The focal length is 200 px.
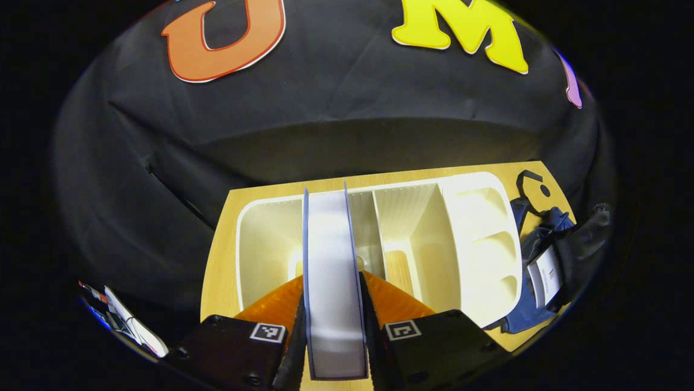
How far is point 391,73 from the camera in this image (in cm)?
27.2

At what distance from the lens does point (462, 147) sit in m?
0.418

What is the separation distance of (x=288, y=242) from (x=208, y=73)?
1.304 feet

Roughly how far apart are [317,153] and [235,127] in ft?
0.644

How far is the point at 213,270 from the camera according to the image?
0.947ft

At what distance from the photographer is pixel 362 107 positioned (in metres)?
0.329

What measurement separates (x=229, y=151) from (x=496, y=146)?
0.715 meters

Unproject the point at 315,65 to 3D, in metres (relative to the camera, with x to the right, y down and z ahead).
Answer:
(-0.051, -0.256, 0.255)

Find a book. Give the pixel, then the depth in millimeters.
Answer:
(333, 275), 121 millimeters

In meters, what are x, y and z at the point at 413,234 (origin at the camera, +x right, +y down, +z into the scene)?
(0.123, 0.082, 0.328)

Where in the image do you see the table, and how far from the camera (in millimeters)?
(218, 275), 284 millimeters

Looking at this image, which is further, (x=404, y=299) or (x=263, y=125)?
(x=263, y=125)

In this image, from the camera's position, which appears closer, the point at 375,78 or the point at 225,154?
the point at 375,78

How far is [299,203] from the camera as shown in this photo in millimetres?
223

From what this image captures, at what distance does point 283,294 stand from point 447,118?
440 mm

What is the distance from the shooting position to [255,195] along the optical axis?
44.0 centimetres

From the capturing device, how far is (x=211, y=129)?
318mm

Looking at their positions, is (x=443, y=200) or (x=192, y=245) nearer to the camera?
(x=443, y=200)

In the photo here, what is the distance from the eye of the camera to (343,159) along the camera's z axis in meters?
0.435
